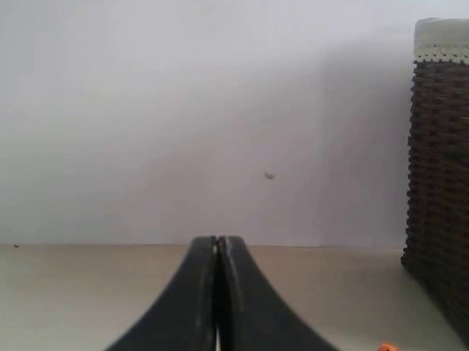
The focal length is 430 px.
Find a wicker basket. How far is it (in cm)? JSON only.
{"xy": [455, 190], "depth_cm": 50.6}
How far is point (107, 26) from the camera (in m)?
0.624
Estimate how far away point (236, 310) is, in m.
0.081
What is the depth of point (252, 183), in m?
0.690
